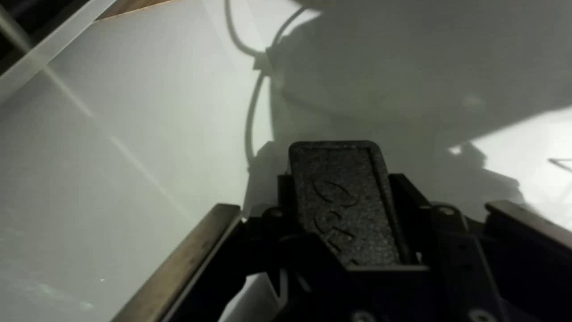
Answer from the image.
I need to know which of point (468, 234) and the lettered eraser at (344, 207) is farther from the camera. Use a full sentence.
=> Of point (468, 234) and the lettered eraser at (344, 207), the one sitting further away is the lettered eraser at (344, 207).
Check if point (324, 146) is closer to camera than point (309, 228). Answer yes or no.
=> no
Please tell me the depth of point (464, 254) as seen from the camera. Use a full sentence.
=> In this image, the depth of point (464, 254) is roughly 3.7 inches.
7 inches — is point (464, 294) closer than that to the camera? Answer yes or no.
=> yes
distance from camera to point (389, 183)? Use a full sentence.
=> The distance from the camera to point (389, 183) comes out to 6.2 inches.
